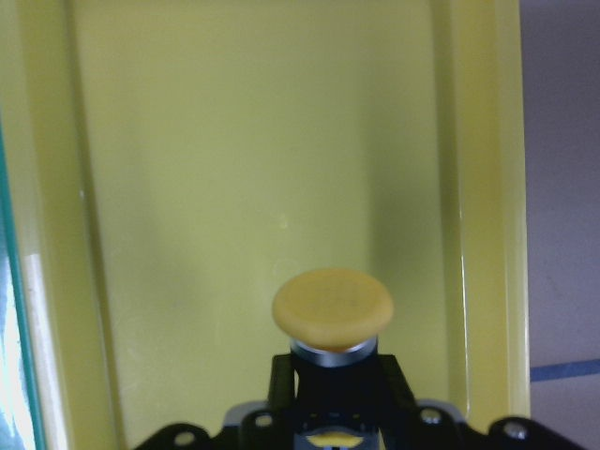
Q1. Distance, the point at (49, 198) to the point at (210, 72) in centimeters? Round it. Answer in JSON.
A1. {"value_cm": 11}

Q2. Distance, the point at (23, 262) to the point at (184, 370) in centimeters? Round it. Answer in JSON.
A2. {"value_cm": 11}

Q3. Range to the point at (23, 262) in centimeters? Round it. Answer in JSON.
A3. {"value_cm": 21}

Q4. distance the point at (397, 139) and the point at (464, 65)
In centimeters, please. Round it. Answer in JSON.
A4. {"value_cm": 6}

Q5. How far into the scene is the point at (210, 72), counting from the camera in centimeters? Round it. Answer in JSON.
A5. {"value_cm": 24}

Q6. How far away does the point at (49, 198) sit from the point where this was shot in centimeters? Round it. Answer in JSON.
A6. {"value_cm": 22}

Q7. In this photo, does the point at (464, 65) lie less than 19 cm from the point the shot was taken from? Answer in JSON.
A7. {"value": false}

